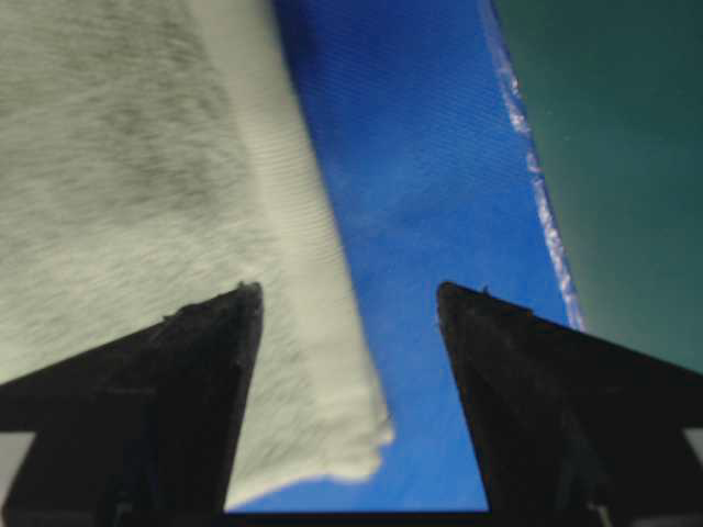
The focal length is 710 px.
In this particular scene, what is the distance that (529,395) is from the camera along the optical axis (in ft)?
0.332

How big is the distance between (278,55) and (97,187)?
56 millimetres

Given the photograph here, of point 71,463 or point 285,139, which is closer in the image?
point 71,463

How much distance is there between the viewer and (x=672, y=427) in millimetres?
81

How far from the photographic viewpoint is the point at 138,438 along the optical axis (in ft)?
0.262

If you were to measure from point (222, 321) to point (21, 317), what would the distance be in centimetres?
8.6

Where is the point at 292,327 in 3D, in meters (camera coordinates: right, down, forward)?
(-0.015, 0.015, 0.202)

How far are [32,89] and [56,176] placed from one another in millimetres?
21

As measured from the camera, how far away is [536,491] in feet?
0.370

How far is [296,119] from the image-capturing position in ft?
0.607

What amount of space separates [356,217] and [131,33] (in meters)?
0.076

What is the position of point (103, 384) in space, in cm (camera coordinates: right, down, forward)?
(-3.1, 1.4, 9.2)

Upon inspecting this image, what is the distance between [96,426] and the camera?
0.081m

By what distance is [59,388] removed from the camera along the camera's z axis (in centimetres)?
9.1

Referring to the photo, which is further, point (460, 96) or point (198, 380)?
point (460, 96)

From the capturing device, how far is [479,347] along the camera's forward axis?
125 mm

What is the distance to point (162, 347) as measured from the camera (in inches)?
4.24

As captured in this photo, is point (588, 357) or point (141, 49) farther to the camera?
point (141, 49)

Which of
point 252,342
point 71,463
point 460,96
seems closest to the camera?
point 71,463

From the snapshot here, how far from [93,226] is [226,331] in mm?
77

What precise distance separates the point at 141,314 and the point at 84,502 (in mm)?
116

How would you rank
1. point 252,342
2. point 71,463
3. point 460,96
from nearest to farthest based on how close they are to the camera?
1. point 71,463
2. point 252,342
3. point 460,96

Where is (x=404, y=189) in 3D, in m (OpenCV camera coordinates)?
(0.016, -0.024, 0.202)
